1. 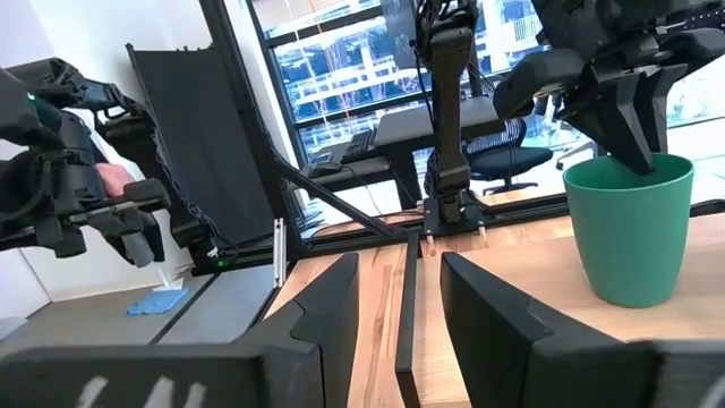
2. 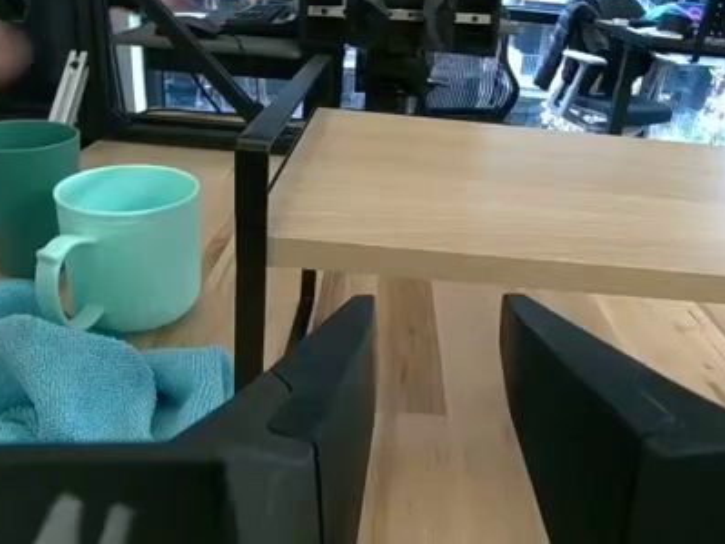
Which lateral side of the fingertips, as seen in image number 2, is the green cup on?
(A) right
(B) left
B
